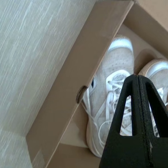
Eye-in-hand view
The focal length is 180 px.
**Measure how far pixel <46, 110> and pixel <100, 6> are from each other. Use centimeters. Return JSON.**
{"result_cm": 20.2}

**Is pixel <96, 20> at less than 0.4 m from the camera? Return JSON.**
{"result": true}

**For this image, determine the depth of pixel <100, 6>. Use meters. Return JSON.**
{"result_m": 0.311}

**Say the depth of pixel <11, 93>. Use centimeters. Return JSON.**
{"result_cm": 34.1}

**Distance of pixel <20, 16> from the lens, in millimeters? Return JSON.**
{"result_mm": 302}

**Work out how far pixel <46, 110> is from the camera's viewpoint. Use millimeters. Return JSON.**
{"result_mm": 341}

